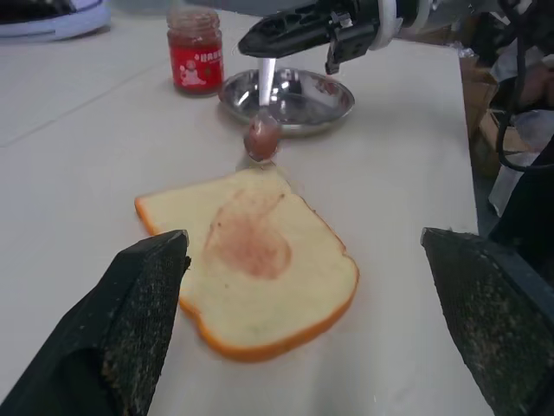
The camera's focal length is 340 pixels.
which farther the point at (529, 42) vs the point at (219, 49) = point at (219, 49)
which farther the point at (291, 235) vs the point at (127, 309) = point at (291, 235)
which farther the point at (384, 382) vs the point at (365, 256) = point at (365, 256)
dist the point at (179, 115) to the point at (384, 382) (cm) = 29.9
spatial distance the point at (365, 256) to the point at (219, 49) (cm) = 27.5
